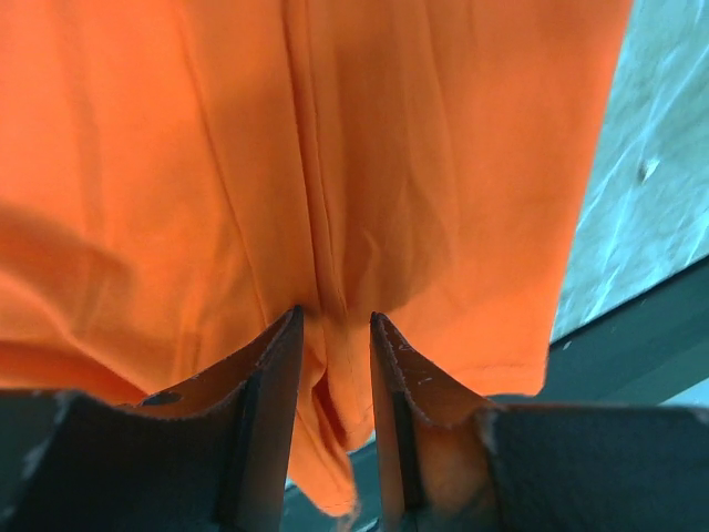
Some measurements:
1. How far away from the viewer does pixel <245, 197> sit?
I'd estimate 12.1 centimetres.
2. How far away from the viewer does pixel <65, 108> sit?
I'd estimate 10.0 centimetres.
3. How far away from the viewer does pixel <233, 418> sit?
I'd estimate 6.6 centimetres.
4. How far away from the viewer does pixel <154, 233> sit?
I'd estimate 12.0 centimetres.
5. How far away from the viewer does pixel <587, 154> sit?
I'd estimate 14.4 centimetres.
